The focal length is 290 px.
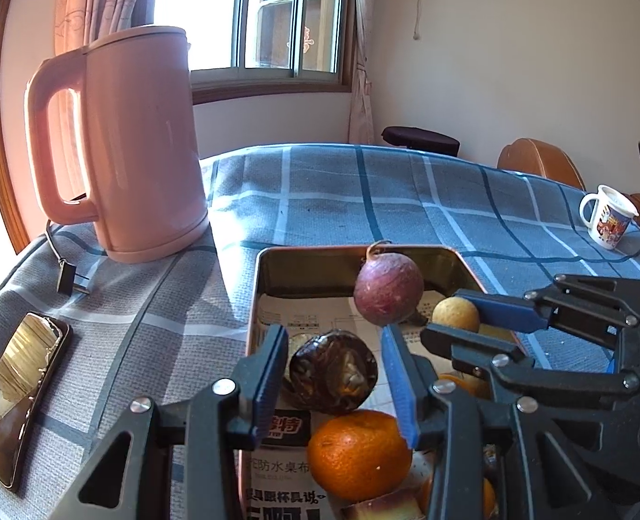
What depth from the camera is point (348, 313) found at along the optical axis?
0.21 meters

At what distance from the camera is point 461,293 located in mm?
147

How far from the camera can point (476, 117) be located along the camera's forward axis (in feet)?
6.38

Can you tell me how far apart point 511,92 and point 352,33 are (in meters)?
1.40

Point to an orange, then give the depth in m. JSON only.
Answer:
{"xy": [359, 455], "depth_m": 0.091}

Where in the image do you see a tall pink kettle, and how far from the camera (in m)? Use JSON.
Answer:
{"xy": [131, 146], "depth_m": 0.205}

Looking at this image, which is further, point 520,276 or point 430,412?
point 520,276

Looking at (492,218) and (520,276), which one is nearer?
(520,276)

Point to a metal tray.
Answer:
(267, 286)

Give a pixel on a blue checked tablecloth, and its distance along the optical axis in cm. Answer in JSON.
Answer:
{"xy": [389, 193], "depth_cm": 36.2}

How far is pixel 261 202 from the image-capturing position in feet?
1.10

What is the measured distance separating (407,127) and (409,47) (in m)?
0.78

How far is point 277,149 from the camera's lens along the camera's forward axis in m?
0.39

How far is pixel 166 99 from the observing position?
211mm

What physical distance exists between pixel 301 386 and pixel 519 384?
0.294ft

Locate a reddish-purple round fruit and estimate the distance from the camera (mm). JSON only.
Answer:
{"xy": [389, 289], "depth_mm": 173}

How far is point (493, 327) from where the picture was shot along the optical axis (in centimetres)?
14.8

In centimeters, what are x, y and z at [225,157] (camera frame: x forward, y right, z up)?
(37.8, -13.7, 14.6)

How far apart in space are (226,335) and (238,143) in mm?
1292

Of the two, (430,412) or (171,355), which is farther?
(171,355)

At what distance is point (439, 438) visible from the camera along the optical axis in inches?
2.44

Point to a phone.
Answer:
[19,399]

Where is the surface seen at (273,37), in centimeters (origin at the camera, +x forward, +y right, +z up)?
(128.6, -28.7, 129.9)
